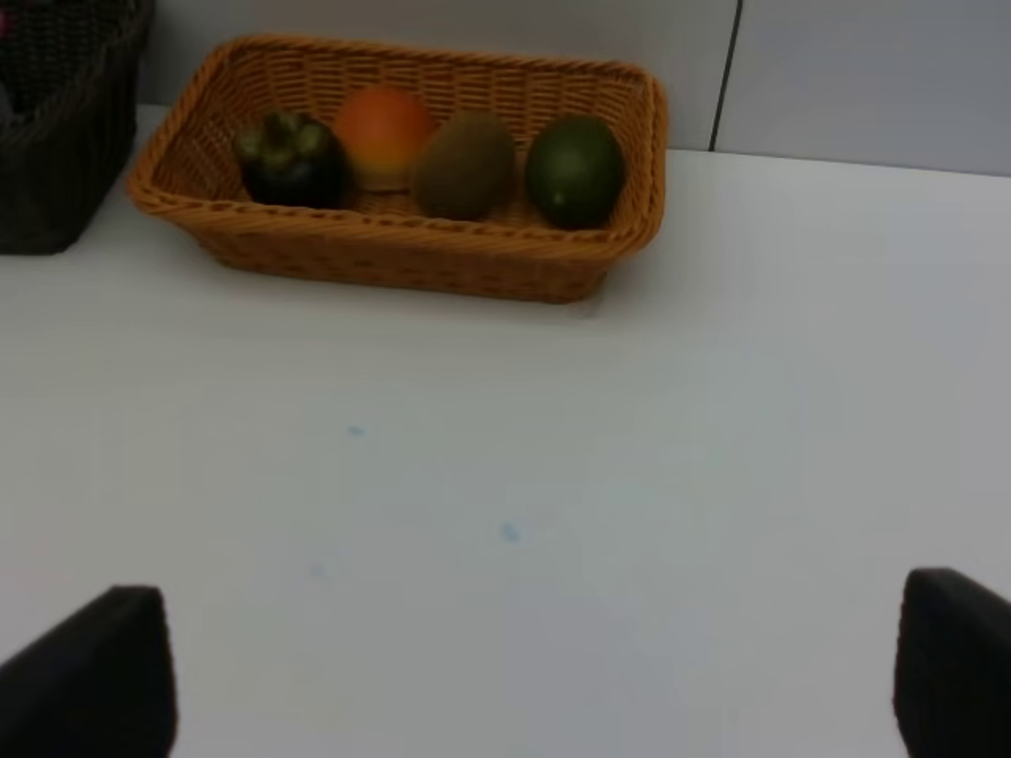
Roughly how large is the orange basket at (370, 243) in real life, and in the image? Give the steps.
Physical size ~ 29.5 cm
Edges: (147, 146), (663, 188)
Size in pixels = sqrt((663 - 147)**2 + (188 - 146)**2) = 518 px
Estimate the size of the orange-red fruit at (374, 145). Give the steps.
Physical size ~ 6.5 cm
Edges: (357, 182), (401, 90)
Size in pixels = sqrt((401 - 357)**2 + (182 - 90)**2) = 102 px
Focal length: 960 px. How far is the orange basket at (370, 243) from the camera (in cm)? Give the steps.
Distance from the camera = focal length * physical size / size in pixels = 960 * 29.5 / 518 = 54.7 cm
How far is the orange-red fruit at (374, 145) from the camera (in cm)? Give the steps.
Distance from the camera = focal length * physical size / size in pixels = 960 * 6.5 / 102 = 61.2 cm
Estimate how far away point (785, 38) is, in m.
0.624
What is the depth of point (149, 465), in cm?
48.5
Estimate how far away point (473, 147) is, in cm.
59.0
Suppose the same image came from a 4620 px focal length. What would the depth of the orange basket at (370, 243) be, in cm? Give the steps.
Distance from the camera = focal length * physical size / size in pixels = 4620 * 29.5 / 518 = 263.1 cm
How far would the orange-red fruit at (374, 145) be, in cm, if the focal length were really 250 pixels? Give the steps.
Distance from the camera = focal length * physical size / size in pixels = 250 * 6.5 / 102 = 15.9 cm
